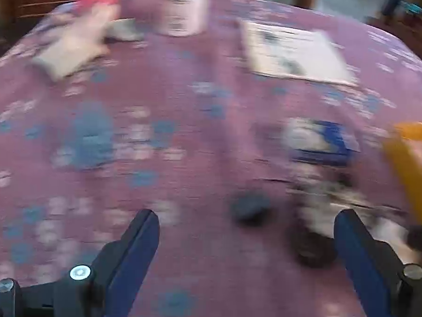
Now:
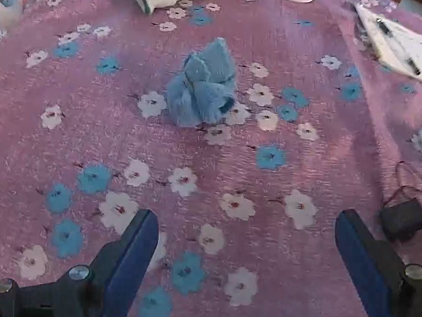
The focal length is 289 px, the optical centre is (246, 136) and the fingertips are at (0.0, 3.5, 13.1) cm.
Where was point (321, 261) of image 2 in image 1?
[184, 247]
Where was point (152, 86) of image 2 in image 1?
[64, 142]
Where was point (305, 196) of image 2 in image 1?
[170, 201]
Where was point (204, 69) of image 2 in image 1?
[85, 127]
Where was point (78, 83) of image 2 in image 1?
[15, 151]
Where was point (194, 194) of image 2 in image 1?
[92, 212]
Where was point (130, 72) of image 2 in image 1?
[49, 134]
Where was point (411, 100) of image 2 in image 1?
[284, 100]
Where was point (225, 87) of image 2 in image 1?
[99, 137]
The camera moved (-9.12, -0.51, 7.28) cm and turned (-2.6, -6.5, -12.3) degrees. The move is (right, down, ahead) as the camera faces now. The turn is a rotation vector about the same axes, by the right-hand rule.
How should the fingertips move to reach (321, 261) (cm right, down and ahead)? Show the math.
Same point in image 1: (184, 247)
Lens distortion: too large to triangulate
Estimated depth ≈ 15.8 cm
Right of the camera ≈ 4.5 cm
Down from the camera ≈ 7.6 cm
Offset = (right, down, depth) - fingertips = (4.5, 7.6, 15.8) - (0.0, 3.5, 13.1) = (4.5, 4.1, 2.7) cm
Would the fingertips close on that exact spot? no
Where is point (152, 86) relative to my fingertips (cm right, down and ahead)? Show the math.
Same point in image 1: (64, 142)
Lens distortion: too large to triangulate
Estimated depth ≈ 22.0 cm
Right of the camera ≈ -7.6 cm
Down from the camera ≈ -4.0 cm
Offset = (right, down, depth) - fingertips = (-7.6, -4.0, 22.0) - (0.0, 3.5, 13.1) = (-7.6, -7.5, 8.9) cm
Would the fingertips close on that exact spot? no
